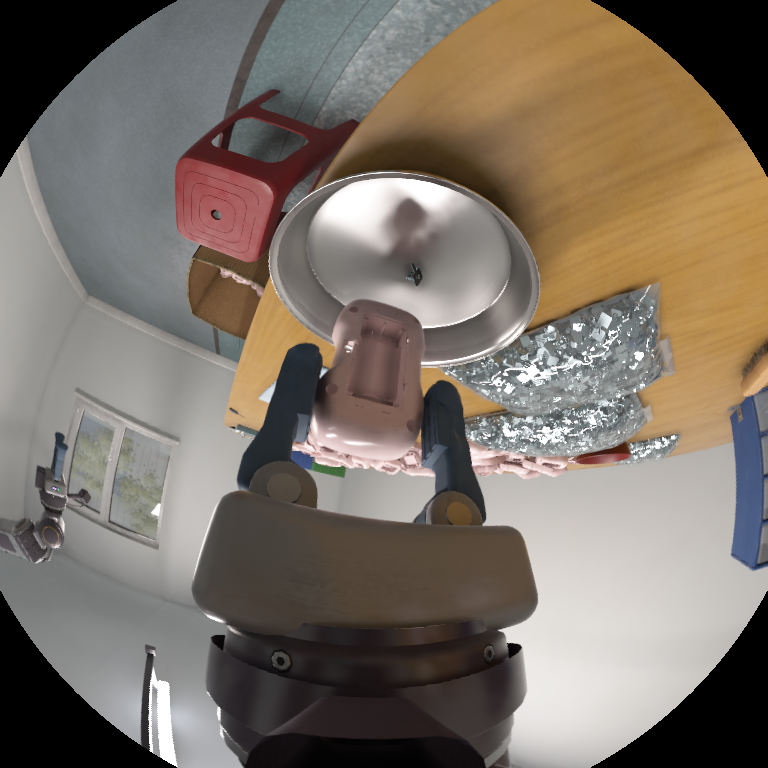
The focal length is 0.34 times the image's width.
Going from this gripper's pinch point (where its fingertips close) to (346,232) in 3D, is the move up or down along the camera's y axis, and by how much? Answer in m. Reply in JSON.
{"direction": "up", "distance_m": 0.085}

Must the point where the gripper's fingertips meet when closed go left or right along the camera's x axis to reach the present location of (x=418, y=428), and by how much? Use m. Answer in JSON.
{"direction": "right", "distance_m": 0.020}

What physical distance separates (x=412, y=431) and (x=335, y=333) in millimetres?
65

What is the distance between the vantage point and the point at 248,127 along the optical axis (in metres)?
0.49

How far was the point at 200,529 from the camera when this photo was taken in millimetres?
1892

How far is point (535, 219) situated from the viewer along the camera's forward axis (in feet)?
0.35

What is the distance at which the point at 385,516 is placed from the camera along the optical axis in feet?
7.05

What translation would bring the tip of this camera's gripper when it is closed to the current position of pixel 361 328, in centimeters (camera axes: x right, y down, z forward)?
(-0.6, -2.7, 0.6)

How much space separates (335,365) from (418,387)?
39 millimetres

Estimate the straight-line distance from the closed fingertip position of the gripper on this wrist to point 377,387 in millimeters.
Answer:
4

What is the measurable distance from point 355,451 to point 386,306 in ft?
0.27

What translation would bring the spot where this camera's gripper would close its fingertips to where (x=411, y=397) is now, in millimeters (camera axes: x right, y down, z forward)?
(17, 7, -8)

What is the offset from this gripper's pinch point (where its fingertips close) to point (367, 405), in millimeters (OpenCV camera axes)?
(-2, 9, -17)

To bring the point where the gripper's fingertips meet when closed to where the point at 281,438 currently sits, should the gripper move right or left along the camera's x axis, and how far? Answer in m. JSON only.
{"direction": "left", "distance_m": 0.026}

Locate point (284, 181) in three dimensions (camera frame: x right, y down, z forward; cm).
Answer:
(-19.7, -40.1, 38.6)

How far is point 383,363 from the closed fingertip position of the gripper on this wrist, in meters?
0.02

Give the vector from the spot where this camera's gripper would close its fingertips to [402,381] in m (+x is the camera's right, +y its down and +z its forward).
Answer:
(0.013, 0.000, -0.003)

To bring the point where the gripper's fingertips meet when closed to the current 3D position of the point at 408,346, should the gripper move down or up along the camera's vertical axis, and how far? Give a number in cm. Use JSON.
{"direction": "up", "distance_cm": 1.8}

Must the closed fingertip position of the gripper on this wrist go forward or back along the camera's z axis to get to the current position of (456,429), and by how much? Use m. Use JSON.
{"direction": "back", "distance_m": 0.018}

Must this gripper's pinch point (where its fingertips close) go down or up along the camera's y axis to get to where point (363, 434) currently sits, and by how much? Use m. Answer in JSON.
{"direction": "down", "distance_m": 0.020}
